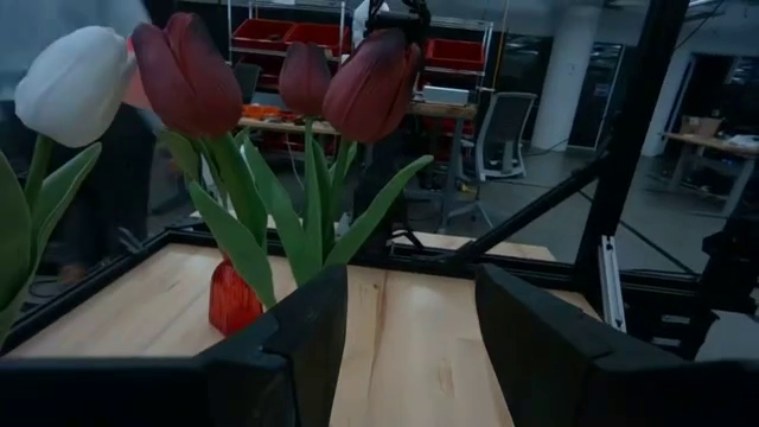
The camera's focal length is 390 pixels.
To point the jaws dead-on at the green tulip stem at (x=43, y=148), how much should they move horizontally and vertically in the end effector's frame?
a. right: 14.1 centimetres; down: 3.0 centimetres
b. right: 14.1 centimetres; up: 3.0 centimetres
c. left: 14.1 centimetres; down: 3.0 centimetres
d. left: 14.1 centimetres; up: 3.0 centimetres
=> d
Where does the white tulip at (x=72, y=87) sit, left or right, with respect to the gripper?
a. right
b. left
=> b
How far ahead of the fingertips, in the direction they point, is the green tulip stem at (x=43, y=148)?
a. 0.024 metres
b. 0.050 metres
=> b
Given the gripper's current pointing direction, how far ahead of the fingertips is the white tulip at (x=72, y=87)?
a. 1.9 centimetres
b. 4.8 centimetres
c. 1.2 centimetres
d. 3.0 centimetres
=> b
